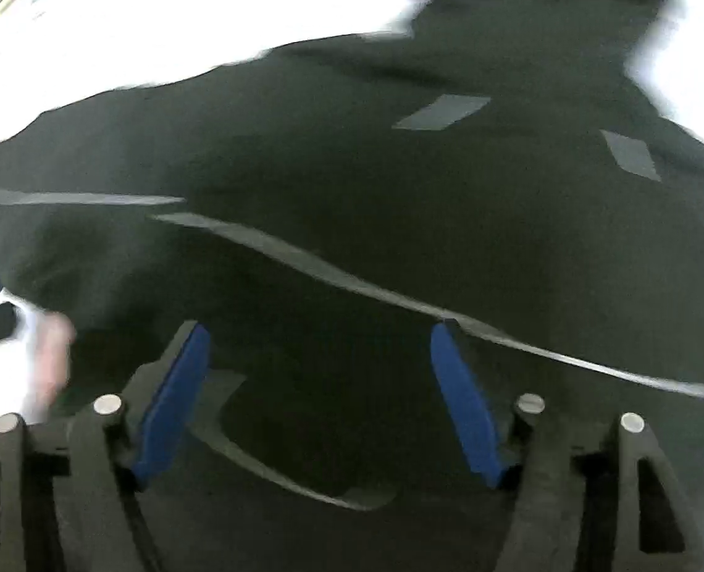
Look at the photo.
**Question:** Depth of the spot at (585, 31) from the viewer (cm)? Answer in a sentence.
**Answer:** The distance from the camera to the spot at (585, 31) is 23.5 cm.

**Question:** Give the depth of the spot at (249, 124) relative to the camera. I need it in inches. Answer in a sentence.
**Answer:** The spot at (249, 124) has a depth from the camera of 10.5 in.

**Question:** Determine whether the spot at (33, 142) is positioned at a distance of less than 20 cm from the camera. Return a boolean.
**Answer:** False

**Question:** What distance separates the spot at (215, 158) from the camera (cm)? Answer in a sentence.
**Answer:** Measured from the camera, the spot at (215, 158) is 26.3 cm away.

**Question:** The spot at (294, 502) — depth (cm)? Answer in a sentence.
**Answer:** From the lens, the spot at (294, 502) is about 20.0 cm away.

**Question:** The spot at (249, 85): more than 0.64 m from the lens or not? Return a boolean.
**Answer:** False

